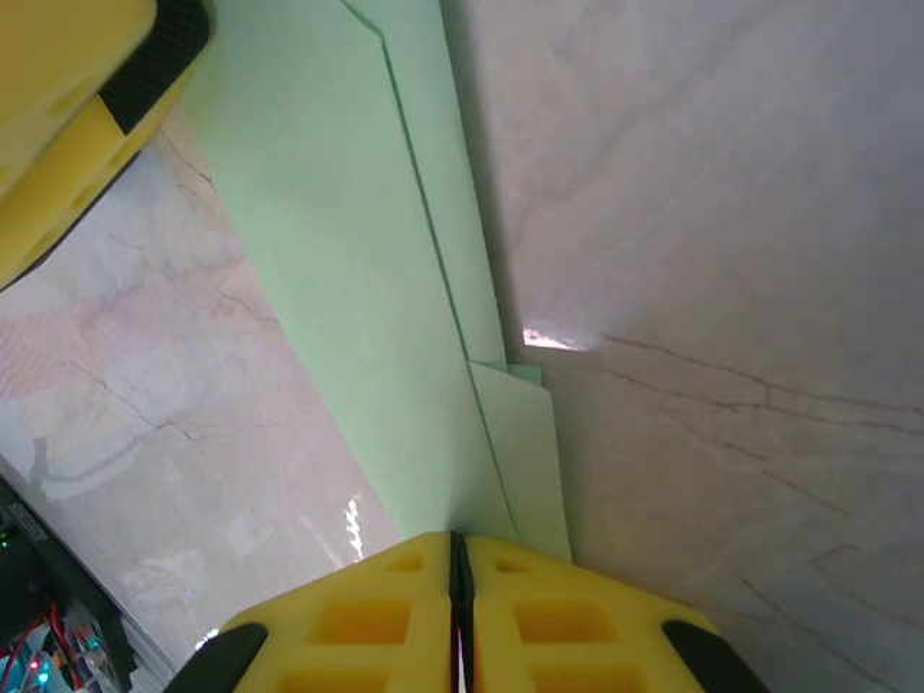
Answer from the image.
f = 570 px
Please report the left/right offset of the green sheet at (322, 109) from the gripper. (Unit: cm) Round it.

2 to the left

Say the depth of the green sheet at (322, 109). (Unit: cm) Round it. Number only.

8

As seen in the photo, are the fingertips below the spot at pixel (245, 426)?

yes

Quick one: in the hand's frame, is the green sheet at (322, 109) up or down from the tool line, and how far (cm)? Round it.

7 up

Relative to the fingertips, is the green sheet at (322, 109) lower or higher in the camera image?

higher

